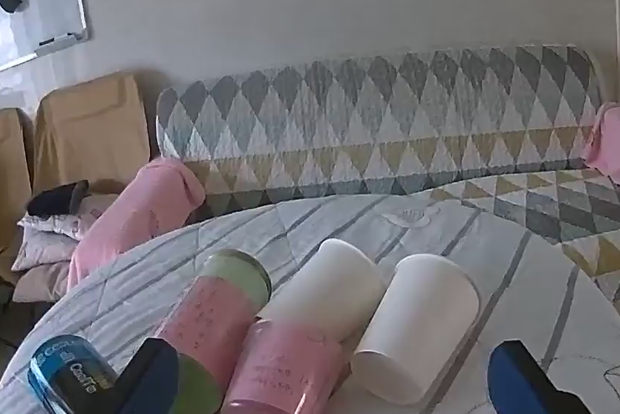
(1) Moving rightward in the image from the pink cup at column 287, row 372, is the gripper heading toward or away from the white cup at column 428, row 312?
Solution: toward
(2) To shift the view from the white cup at column 428, row 312 toward the pink cup at column 287, row 372, should the camera pan right or left?
Solution: left
